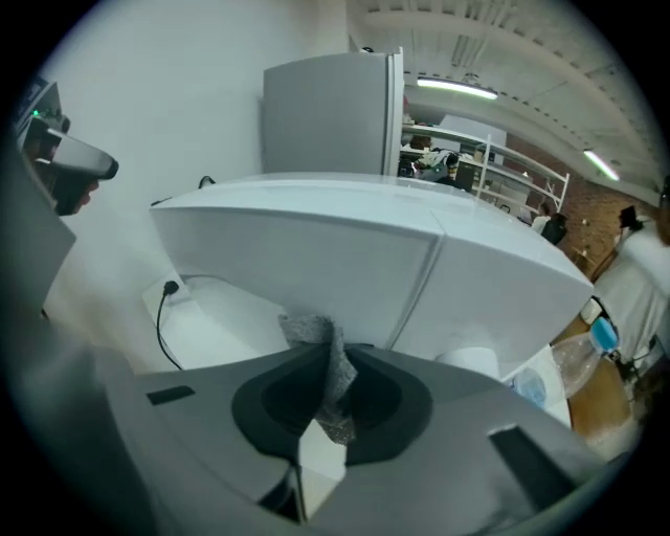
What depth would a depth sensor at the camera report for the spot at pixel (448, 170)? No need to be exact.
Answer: around 1069 millimeters
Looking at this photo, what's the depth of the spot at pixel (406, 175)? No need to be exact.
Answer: around 1676 millimeters
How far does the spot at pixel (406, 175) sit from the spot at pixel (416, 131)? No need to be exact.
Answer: around 1503 millimeters
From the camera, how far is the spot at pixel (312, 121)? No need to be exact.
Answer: around 492 millimeters
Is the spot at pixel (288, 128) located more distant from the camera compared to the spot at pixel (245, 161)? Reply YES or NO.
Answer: NO
